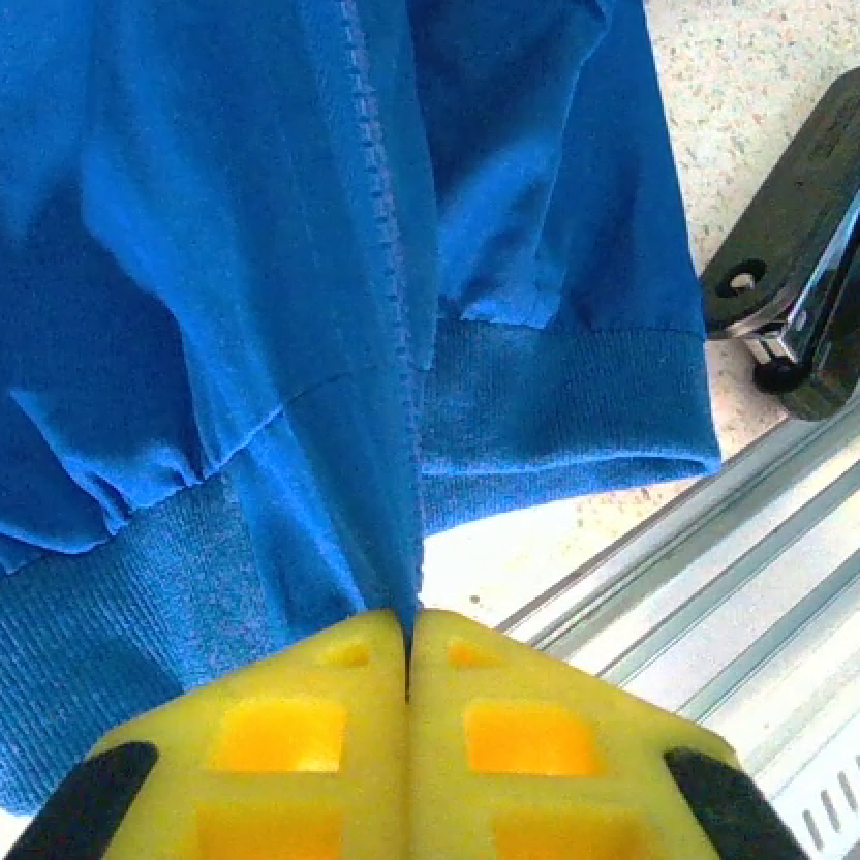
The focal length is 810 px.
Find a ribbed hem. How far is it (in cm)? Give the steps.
Location: (536, 416)
Endpoints: (550, 330), (573, 494)
Apparent size = √((573 - 550)² + (494 - 330)²) = 166 px
Actual size ≈ 5.1 cm
Depth = focal length × actual size / apparent size = 810 × 5.1 / 166 = 24.9 cm
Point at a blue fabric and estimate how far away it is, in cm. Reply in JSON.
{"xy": [63, 116], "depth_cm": 18.3}
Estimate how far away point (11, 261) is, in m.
0.18
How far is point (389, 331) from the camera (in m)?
0.12
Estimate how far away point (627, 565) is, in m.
0.27
